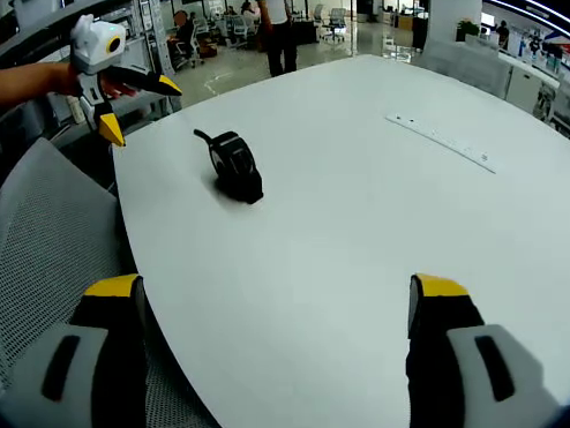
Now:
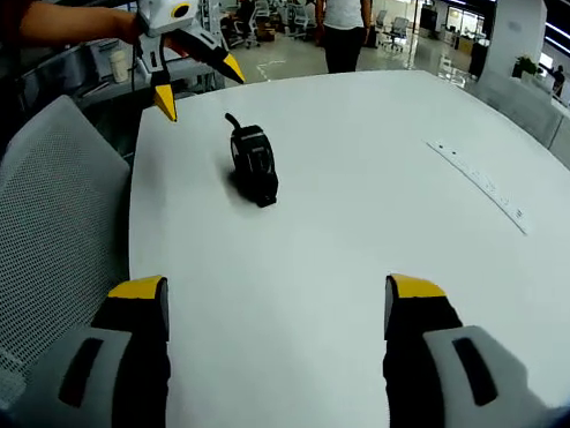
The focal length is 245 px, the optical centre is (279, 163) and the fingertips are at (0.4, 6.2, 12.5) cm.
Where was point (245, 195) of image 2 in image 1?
[232, 196]
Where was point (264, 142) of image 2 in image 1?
[242, 144]
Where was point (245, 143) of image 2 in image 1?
[224, 148]
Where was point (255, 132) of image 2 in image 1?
[231, 137]
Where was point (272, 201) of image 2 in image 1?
[259, 196]
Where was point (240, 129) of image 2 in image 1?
[214, 139]
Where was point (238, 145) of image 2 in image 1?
[218, 152]
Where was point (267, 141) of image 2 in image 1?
[243, 142]
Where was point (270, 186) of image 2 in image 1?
[255, 183]
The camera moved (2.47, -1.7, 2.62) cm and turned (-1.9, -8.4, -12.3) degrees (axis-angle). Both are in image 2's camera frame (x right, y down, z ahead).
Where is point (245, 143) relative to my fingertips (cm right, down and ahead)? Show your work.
In image 1: (224, 148)
Lens distortion: small
Without the rotation = (224, 148) rotated by (1.9, 8.4, 12.3) degrees = (266, 133)
Parallax in x = 266 - 245 = 21 px
Pixels from centre = 266 - 279 = -13 px
Depth = (focal length × move right - pixels from centre × move ahead) / parallax = (245 × 2.47 - (-13) × 2.62) / 21 = (605.15 - (-34.06)) / 21 = 639.21 / 21 = 30.4 cm
Right of the camera = (x - centre x) × depth / focal length = (245 - 279) × 30.4 / 245 = -4.2 cm
Down from the camera = (y - centre y) × depth / focal length = (143 - 163) × 30.4 / 245 = -2.5 cm
From the fingertips = (right, down, depth) - fingertips = (-4.2, -2.5, 30.4) - (0.4, 6.2, 12.5) = (-4.6, -8.7, 17.9) cm
Between the fingers? no
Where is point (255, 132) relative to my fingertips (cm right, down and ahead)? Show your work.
In image 1: (231, 137)
Lens distortion: small
Without the rotation = (231, 137) rotated by (1.9, 8.4, 12.3) degrees = (274, 124)
Parallax in x = 274 - 255 = 19 px
Pixels from centre = 274 - 279 = -5 px
Depth = (focal length × move right - pixels from centre × move ahead) / parallax = (245 × 2.47 - (-5) × 2.62) / 19 = (605.15 - (-13.1)) / 19 = 618.25 / 19 = 32.5 cm
Right of the camera = (x - centre x) × depth / focal length = (255 - 279) × 32.5 / 245 = -3.2 cm
Down from the camera = (y - centre y) × depth / focal length = (132 - 163) × 32.5 / 245 = -4.1 cm
From the fingertips = (right, down, depth) - fingertips = (-3.2, -4.1, 32.5) - (0.4, 6.2, 12.5) = (-3.6, -10.3, 20.0) cm
Between the fingers? no
